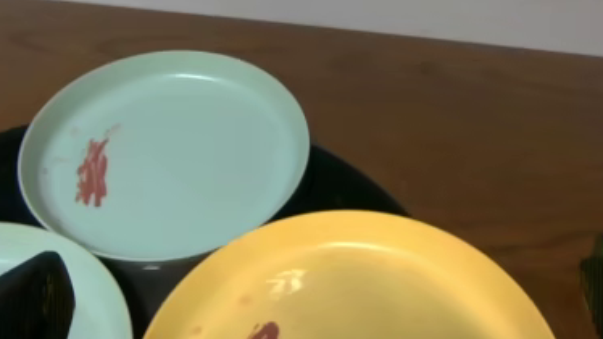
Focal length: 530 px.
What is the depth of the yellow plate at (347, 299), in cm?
25.8
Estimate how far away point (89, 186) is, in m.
0.33
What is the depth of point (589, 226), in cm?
36.1
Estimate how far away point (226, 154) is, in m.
0.36
